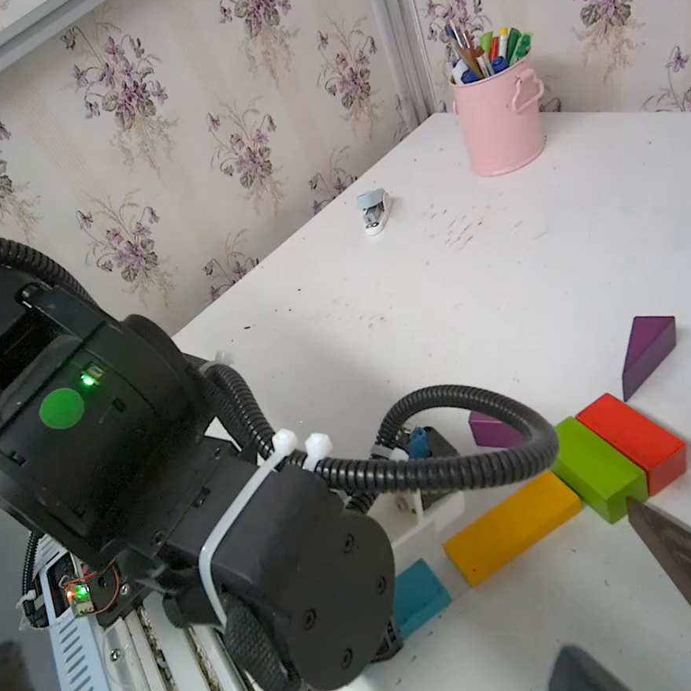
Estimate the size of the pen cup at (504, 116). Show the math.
True span ~ 11.0 cm
Edges: (493, 76), (519, 168)
Span in pixels = sqrt((519 - 493)**2 + (168 - 76)**2) = 96 px
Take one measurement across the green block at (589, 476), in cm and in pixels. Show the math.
True span ~ 3.5 cm
Edges: (577, 493), (613, 448)
Span in pixels = sqrt((613 - 577)**2 + (493 - 448)**2) = 58 px
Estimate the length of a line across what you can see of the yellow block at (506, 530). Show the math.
True span ~ 9.0 cm
Edges: (458, 566), (567, 487)
Span in pixels = sqrt((567 - 458)**2 + (566 - 487)**2) = 135 px
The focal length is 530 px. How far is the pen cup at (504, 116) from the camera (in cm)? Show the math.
Depth = focal length * true span / span in pixels = 530 * 11.0 / 96 = 60.7 cm
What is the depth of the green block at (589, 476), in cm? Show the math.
Depth = focal length * true span / span in pixels = 530 * 3.5 / 58 = 32.0 cm
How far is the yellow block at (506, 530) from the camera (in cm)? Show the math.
Depth = focal length * true span / span in pixels = 530 * 9.0 / 135 = 35.3 cm
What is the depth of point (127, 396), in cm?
19.9
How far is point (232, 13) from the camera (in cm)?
73.5
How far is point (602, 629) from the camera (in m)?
0.310
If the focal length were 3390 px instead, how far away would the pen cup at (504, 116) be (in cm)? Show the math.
Depth = focal length * true span / span in pixels = 3390 * 11.0 / 96 = 388.4 cm
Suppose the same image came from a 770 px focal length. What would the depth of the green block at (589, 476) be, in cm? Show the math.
Depth = focal length * true span / span in pixels = 770 * 3.5 / 58 = 46.5 cm
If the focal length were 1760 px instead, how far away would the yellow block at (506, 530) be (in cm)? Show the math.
Depth = focal length * true span / span in pixels = 1760 * 9.0 / 135 = 117.3 cm
